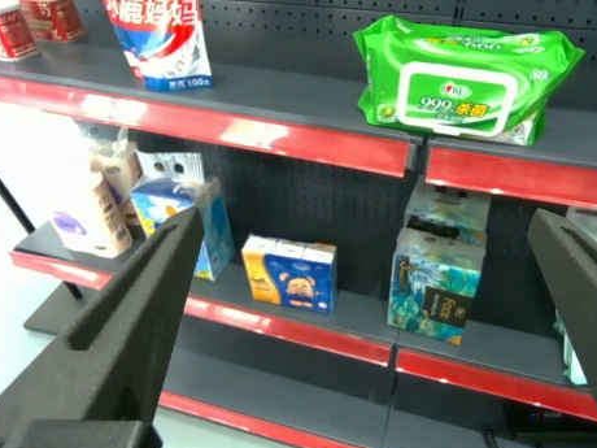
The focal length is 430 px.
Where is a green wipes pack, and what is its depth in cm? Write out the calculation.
Location: (467, 72)
Edge pixels: (366, 71), (552, 89)
Size in the image = sqrt((552 - 366)^2 + (89 - 71)^2) = 187 px
Real size: about 18.8 cm
Distance = focal length * real size / size in the image = 430 * 18.8 / 187 = 43.2 cm
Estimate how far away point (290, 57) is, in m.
0.654
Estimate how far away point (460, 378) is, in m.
0.713
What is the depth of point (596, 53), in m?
0.613
